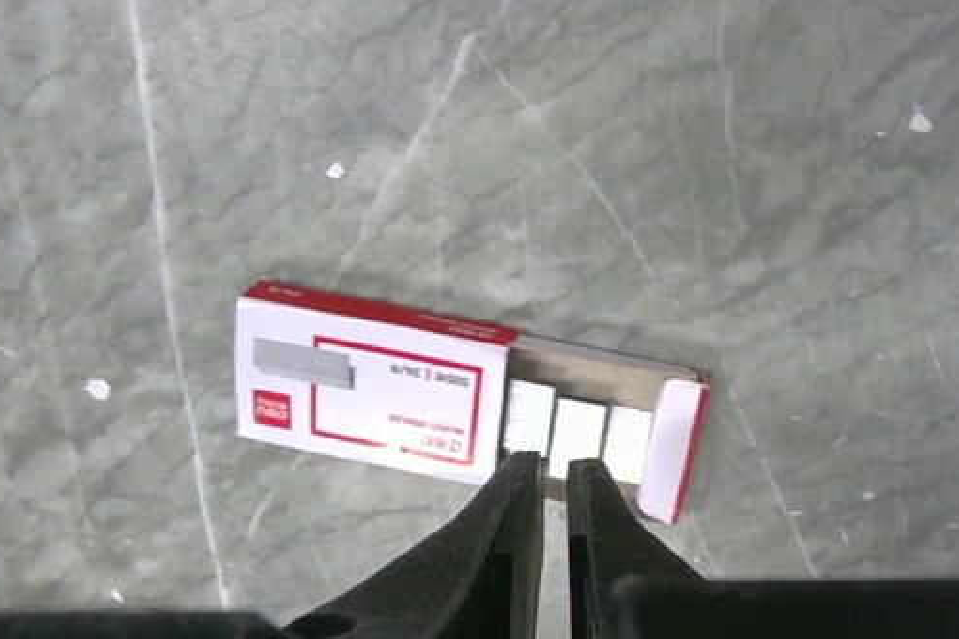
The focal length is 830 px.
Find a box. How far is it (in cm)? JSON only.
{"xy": [376, 382], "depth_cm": 20.3}
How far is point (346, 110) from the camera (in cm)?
19.6
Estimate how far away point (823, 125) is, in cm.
18.0
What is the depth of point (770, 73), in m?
0.179
